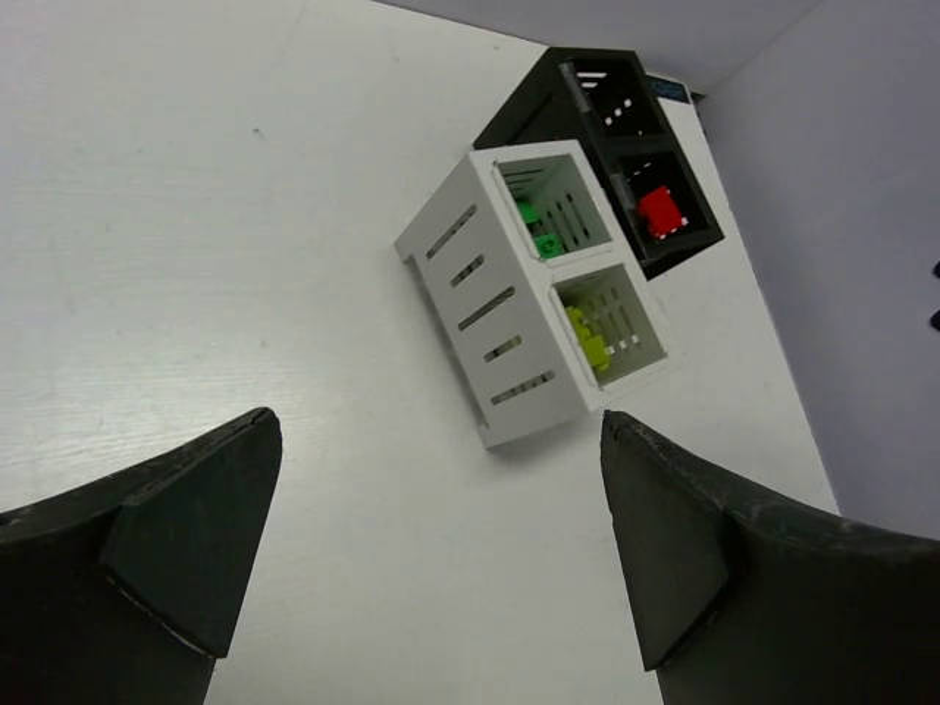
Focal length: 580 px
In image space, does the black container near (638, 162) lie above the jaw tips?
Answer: yes
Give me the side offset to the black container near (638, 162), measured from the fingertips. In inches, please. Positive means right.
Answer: 6.0
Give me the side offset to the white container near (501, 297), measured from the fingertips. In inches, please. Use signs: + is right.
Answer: 1.3
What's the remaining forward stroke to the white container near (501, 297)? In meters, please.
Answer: 0.206
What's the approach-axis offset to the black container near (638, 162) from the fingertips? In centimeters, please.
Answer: 35.3
